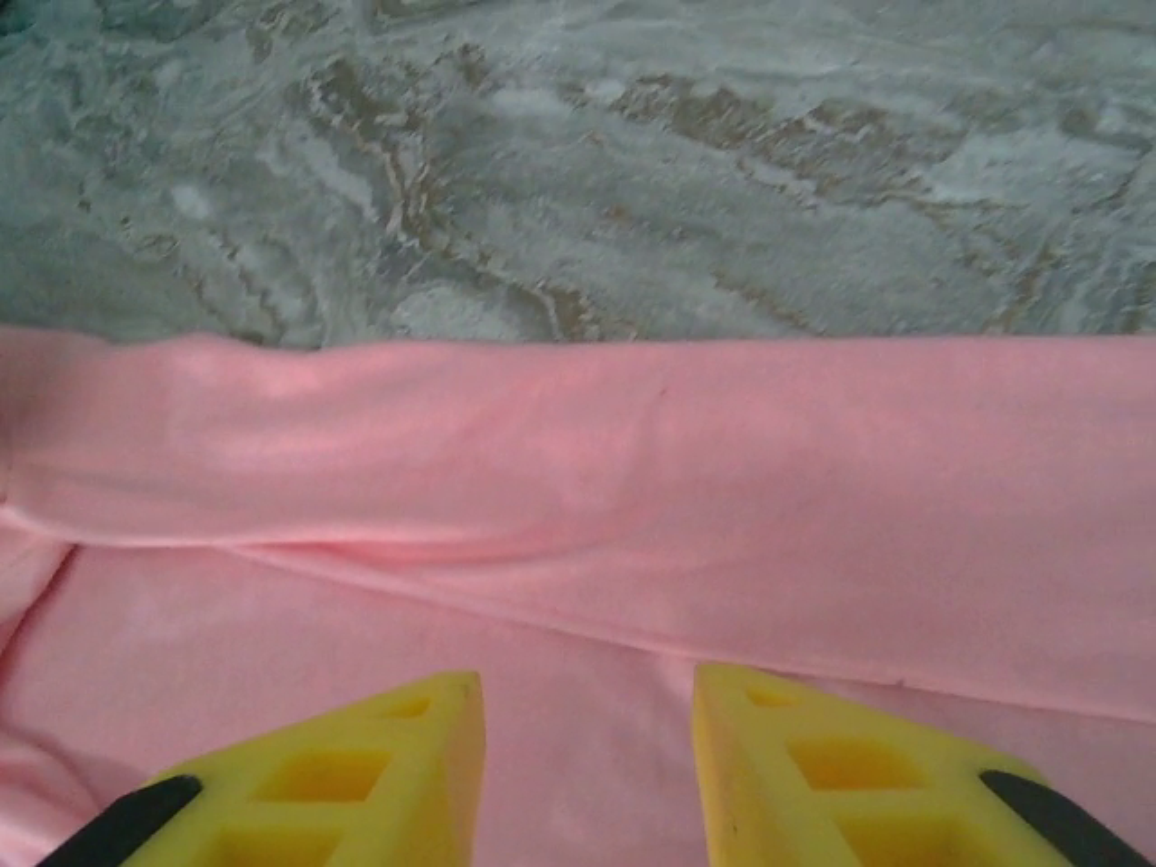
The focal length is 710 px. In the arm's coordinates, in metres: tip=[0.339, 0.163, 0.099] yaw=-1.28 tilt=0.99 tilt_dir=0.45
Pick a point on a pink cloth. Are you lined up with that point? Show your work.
Pink cloth: at (255, 537)
Where the gripper would land, going straight down: (675, 758)
Error right in the picture ≈ -0.121 m
Error up in the picture ≈ 0.066 m
Picture right, in the arm's axes = (cos(yaw), sin(yaw)) = (cos(-1.28), sin(-1.28)) = (0.287, -0.958)
Picture up, in the arm's axes = (-sin(yaw), cos(yaw)) = (0.958, 0.287)
Move = error right * picture right + error up * picture up = -0.121 * (0.287, -0.958) + 0.066 * (0.958, 0.287) = (0.029, 0.135) m
New position = tip + move = (0.339, 0.163) + (0.029, 0.135) = (0.368, 0.298) m
Length of the move = sqrt(0.029^2 + 0.135^2) = 0.138 m
Lined up (within 0.02 m)? 0.138 >= 0.02, so no
